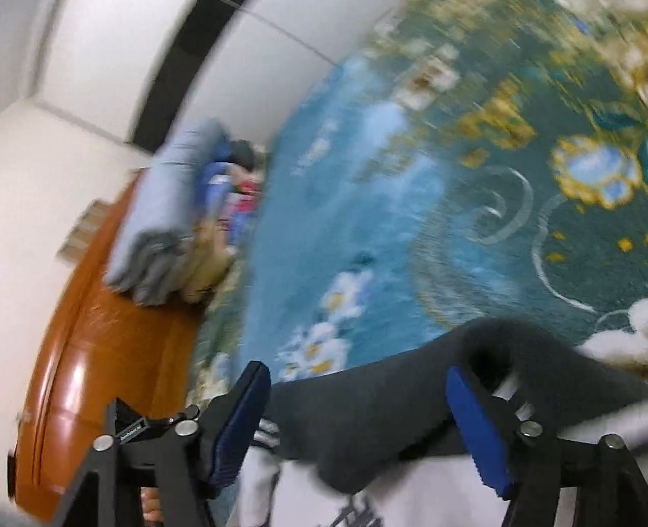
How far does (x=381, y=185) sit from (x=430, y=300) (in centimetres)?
21.9

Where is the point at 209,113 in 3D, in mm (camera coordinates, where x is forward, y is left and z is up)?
(1575, 676, 865)

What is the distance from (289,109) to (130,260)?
1168mm

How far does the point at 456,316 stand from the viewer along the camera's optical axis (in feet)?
0.789

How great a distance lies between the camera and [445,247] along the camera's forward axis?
0.284 m

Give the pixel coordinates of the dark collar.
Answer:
(409, 394)

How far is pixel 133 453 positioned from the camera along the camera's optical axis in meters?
0.067

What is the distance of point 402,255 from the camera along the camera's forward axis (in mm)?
335

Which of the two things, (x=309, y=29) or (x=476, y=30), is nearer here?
(x=476, y=30)

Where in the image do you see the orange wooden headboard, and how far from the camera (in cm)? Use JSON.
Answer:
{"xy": [97, 356], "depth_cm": 87.0}

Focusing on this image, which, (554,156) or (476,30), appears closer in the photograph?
(554,156)

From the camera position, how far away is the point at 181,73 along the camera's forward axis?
53.88 inches

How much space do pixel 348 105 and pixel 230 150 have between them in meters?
0.690

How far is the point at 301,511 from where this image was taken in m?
0.262

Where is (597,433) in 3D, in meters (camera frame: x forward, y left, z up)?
(0.099, -0.144, -0.090)

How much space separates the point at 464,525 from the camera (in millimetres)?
127

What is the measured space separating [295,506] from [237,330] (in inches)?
20.38

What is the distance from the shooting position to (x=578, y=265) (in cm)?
16.0

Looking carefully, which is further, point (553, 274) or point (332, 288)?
point (332, 288)
